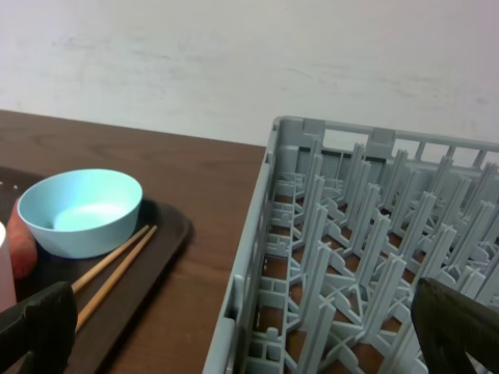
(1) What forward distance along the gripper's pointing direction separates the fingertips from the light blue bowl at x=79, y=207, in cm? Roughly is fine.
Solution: 27 cm.
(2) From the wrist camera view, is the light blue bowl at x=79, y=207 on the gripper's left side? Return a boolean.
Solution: True
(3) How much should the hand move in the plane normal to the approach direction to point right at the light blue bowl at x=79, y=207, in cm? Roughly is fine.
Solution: 19 cm left, then 11 cm down.
